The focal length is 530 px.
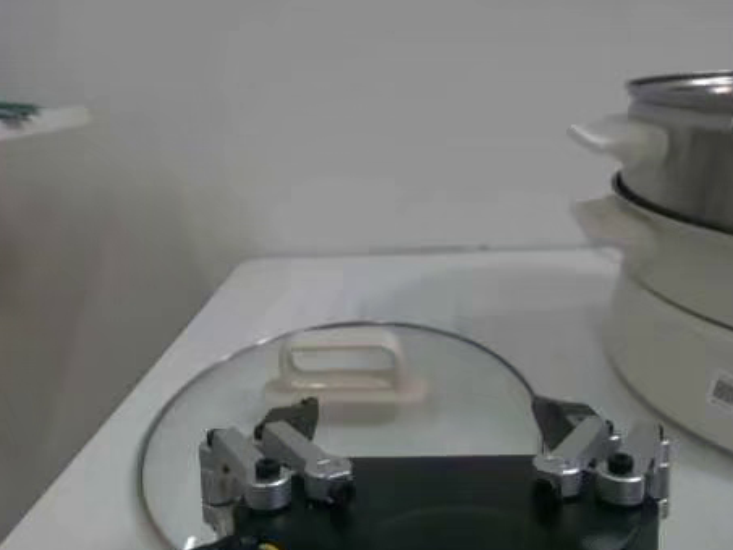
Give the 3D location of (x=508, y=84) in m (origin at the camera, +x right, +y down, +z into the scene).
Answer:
(0.167, -0.222, 0.615)

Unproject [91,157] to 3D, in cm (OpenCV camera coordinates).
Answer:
(-34.7, -14.8, 69.5)

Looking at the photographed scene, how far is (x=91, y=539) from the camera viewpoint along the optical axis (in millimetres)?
309

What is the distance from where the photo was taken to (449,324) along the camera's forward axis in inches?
20.28

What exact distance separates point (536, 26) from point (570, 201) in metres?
0.211

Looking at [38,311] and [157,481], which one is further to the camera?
[38,311]

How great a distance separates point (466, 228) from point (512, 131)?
0.436 ft

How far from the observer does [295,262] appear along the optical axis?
701 mm

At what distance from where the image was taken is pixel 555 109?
0.621 meters

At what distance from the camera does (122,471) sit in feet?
1.176

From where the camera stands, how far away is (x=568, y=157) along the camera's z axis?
2.103 feet

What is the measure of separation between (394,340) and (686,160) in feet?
0.689

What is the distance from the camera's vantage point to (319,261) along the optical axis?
694mm

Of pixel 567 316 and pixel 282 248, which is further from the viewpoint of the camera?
pixel 282 248

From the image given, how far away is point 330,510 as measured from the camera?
0.145 meters

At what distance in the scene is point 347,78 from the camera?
630 mm

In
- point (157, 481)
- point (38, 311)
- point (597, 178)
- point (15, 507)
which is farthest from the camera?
point (15, 507)

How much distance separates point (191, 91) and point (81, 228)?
0.811 ft

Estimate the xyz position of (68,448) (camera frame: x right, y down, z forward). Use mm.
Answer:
(-484, 284, 888)

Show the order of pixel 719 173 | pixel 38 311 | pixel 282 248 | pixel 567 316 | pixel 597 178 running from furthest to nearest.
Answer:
pixel 38 311
pixel 282 248
pixel 597 178
pixel 567 316
pixel 719 173

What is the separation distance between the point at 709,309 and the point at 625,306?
77 mm

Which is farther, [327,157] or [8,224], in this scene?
[8,224]

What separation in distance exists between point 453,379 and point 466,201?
0.315 meters
